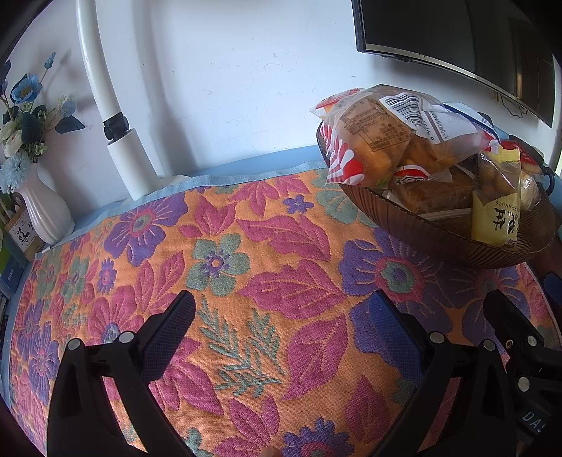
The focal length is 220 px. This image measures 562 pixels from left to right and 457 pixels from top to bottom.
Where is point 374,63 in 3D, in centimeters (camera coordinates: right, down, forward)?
(15.0, -26.9, 24.3)

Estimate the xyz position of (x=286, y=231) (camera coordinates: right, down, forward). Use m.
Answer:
(0.005, 0.000, 0.193)

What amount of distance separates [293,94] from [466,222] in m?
0.281

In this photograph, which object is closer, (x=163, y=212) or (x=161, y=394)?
(x=161, y=394)

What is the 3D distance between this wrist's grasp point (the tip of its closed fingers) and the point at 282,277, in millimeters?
32

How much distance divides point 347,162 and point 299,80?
0.836ft

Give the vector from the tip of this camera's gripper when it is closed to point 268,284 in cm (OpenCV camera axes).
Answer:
(-0.9, 0.5, 3.0)

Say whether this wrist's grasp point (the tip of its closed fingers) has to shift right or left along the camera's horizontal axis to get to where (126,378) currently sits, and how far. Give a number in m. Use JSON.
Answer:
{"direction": "left", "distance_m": 0.047}

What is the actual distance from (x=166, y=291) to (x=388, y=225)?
0.179 m

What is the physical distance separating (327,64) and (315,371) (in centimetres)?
36.3

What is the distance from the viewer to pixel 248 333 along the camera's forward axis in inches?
5.29

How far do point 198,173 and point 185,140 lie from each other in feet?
0.193

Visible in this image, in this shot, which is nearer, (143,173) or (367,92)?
(367,92)

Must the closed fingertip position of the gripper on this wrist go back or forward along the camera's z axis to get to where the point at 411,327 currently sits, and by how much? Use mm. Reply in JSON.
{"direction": "back", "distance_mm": 60}

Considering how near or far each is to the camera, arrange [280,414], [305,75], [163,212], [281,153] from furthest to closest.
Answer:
[281,153] → [305,75] → [163,212] → [280,414]

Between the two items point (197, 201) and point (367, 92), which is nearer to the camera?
point (367, 92)

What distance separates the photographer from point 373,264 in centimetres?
15.9

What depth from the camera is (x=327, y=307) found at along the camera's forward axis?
141 mm

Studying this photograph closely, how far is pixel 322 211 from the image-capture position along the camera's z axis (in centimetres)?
20.6

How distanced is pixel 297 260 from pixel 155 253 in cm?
13.7

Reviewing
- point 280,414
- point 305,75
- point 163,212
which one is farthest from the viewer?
point 305,75

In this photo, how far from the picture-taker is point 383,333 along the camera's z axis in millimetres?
87

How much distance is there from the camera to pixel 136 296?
0.525ft

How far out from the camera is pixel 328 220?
19.6 cm

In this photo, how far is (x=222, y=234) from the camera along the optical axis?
7.75 inches

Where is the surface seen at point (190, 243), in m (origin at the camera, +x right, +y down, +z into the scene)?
(-0.085, 0.011, 0.192)

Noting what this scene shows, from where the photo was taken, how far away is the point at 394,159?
9.0cm
